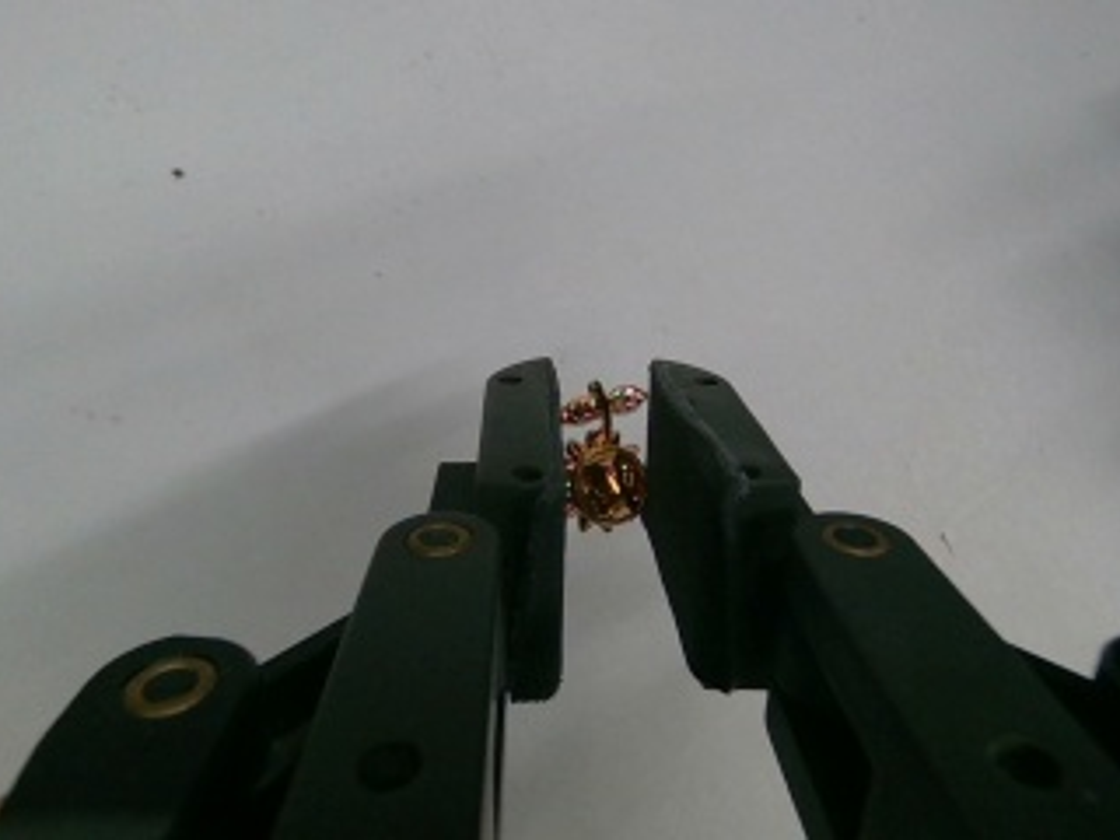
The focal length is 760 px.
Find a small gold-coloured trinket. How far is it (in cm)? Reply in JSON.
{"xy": [603, 467], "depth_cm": 10.3}
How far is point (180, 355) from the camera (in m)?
0.130
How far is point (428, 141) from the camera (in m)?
0.158
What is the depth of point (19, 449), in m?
0.118
